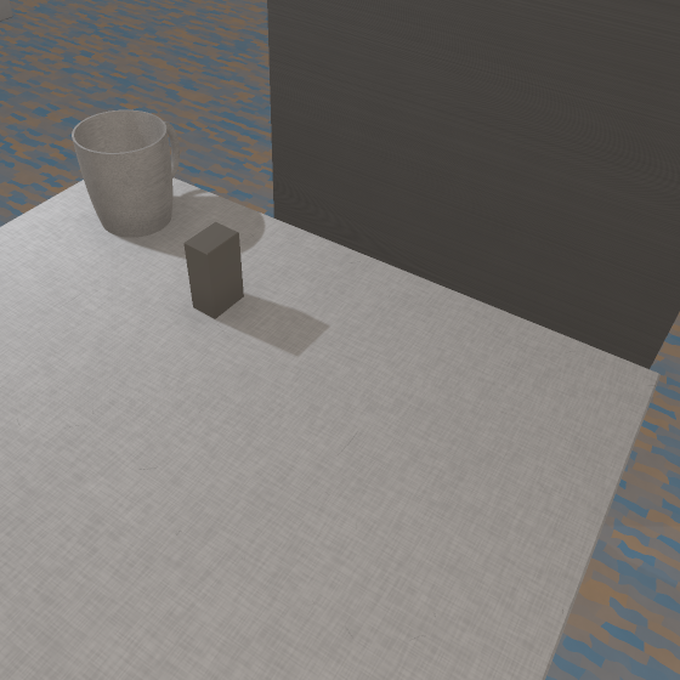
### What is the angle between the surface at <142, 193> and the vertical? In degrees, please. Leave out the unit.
3

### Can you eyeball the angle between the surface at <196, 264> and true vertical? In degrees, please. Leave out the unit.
0

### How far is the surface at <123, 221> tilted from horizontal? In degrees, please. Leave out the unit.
82

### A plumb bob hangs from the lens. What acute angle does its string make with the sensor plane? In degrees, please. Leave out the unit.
44

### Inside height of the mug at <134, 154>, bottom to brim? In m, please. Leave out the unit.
0.105

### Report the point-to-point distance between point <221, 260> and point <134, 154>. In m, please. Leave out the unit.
0.163

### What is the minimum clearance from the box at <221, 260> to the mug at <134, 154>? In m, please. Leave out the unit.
0.120

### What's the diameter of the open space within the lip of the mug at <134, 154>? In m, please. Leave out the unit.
0.095

